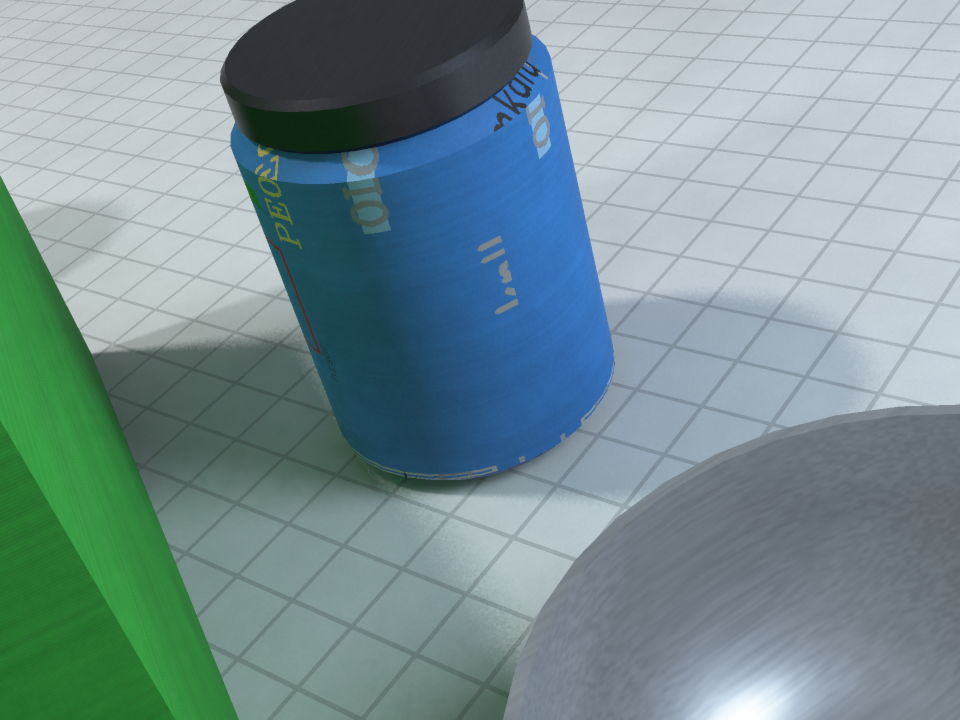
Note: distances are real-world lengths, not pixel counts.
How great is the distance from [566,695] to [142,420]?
0.23 m

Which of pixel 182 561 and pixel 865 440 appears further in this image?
pixel 182 561

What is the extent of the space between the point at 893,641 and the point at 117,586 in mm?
177

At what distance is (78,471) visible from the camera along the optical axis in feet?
0.75

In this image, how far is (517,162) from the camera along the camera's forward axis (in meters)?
0.34

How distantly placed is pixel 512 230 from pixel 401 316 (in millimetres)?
37

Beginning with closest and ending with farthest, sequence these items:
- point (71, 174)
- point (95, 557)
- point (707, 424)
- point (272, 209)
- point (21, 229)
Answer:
point (95, 557) → point (272, 209) → point (707, 424) → point (21, 229) → point (71, 174)

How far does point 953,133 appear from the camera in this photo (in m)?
0.48

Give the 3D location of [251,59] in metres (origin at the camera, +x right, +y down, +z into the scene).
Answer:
(-0.060, -0.078, 0.347)

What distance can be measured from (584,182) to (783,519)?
236 millimetres

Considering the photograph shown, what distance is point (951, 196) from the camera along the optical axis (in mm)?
446

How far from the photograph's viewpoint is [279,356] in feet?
1.52

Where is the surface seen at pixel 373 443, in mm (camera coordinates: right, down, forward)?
(-31, 24, 386)

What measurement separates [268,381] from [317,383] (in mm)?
19

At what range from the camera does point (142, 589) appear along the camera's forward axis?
0.795ft

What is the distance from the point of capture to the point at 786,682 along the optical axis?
0.29m

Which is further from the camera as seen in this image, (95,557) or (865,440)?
(865,440)

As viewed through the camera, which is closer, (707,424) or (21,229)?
(707,424)

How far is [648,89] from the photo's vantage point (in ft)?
1.83

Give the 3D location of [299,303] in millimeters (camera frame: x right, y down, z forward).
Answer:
(-50, -16, 367)

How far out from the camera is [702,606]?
0.29 metres

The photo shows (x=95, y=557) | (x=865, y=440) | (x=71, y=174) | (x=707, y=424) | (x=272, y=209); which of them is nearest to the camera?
(x=95, y=557)
